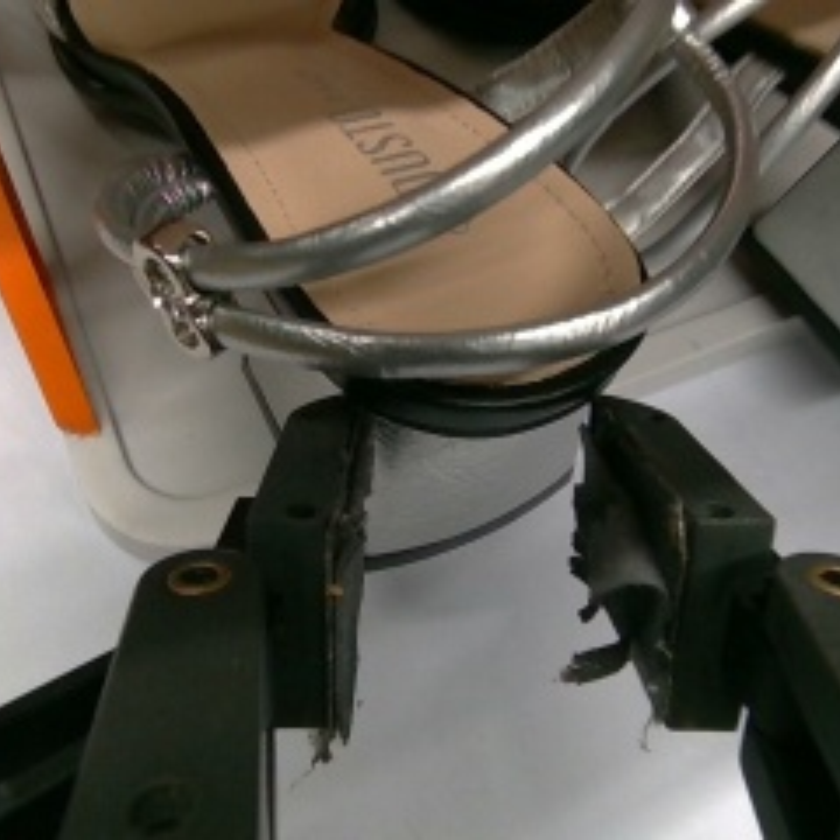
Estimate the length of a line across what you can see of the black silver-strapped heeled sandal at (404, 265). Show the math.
Real size ≈ 7.9 cm
Opposite edges: (404, 64), (404, 554)
Size in pixels = 554 - 64 = 490 px
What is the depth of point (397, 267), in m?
0.09
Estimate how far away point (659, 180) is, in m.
0.15
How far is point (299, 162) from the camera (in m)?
0.10
